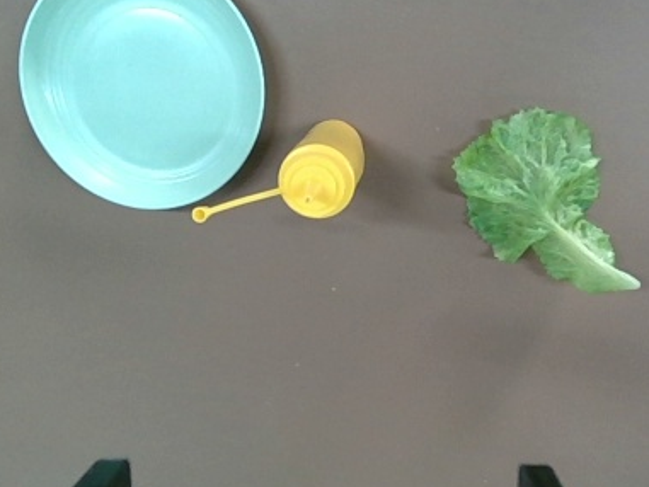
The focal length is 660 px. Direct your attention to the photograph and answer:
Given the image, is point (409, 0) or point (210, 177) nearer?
point (409, 0)

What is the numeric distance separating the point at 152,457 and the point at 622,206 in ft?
1.626

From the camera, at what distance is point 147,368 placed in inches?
24.83

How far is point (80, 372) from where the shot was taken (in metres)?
0.642

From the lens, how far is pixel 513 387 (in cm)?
58.4

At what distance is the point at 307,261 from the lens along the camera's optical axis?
578 mm

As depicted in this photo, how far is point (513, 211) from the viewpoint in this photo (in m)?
0.524

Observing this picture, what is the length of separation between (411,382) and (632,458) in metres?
0.218

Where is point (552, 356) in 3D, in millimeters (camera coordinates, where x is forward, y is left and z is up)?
(571, -203, -101)

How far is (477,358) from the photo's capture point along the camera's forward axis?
58.2cm

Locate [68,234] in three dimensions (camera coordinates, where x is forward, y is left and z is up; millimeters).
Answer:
(603, 226, 8)

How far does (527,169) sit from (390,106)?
120 mm

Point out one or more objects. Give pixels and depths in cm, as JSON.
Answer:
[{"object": "crinkled green lettuce leaf", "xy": [532, 193], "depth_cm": 51.3}, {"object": "yellow squeeze bottle", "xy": [321, 169], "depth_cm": 40.3}, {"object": "mint green plate", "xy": [143, 79], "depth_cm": 54.7}]

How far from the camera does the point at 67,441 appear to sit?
66.7cm

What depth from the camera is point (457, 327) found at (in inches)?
22.68

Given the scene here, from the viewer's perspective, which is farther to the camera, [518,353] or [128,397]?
[128,397]

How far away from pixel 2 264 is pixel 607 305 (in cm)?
54.2

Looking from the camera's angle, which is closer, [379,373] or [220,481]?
[379,373]
